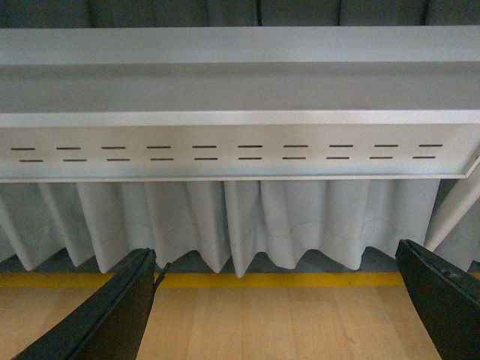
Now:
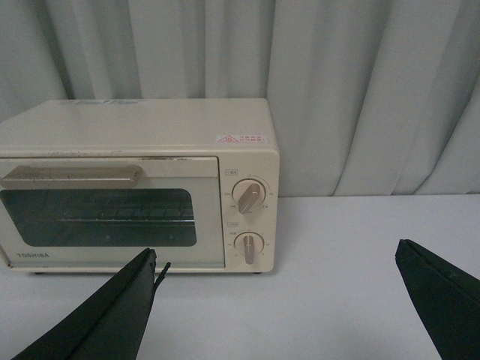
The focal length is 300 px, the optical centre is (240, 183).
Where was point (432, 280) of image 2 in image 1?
on the gripper
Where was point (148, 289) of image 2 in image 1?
on the gripper
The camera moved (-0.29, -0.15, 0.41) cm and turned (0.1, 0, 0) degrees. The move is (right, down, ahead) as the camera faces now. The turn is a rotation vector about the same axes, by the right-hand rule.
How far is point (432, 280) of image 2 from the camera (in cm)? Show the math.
In image 1: it moves with the camera, so can't triangulate
Estimated depth ≈ 8.3 cm
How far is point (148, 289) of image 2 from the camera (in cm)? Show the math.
In image 1: it moves with the camera, so can't triangulate
Estimated depth ≈ 9.3 cm
